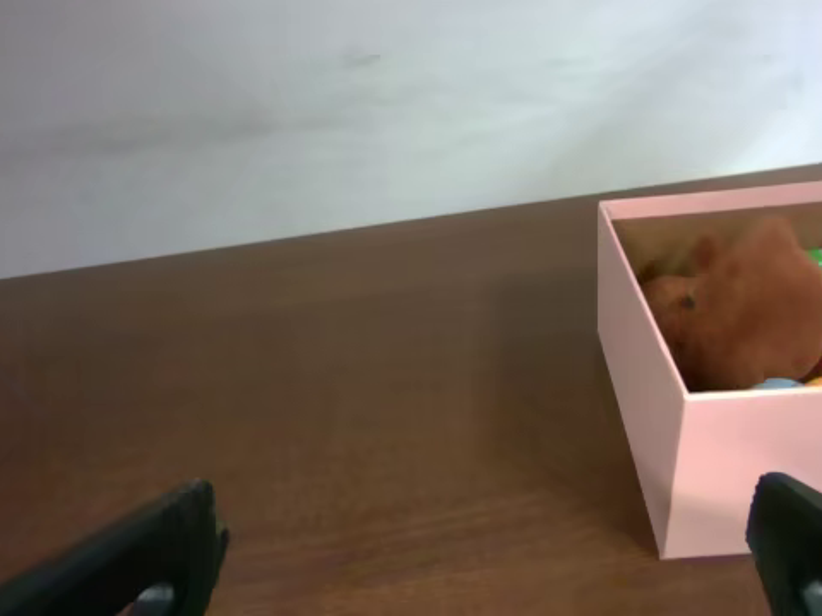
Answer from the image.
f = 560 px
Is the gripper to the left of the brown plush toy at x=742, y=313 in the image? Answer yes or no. Yes.
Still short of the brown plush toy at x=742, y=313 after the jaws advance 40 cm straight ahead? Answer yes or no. No.
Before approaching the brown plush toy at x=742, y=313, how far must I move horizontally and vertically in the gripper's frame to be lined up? 13.4 cm to the right / 6.0 cm down.
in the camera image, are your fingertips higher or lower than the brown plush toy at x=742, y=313 Lower.
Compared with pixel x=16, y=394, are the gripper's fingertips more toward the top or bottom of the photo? Bottom.
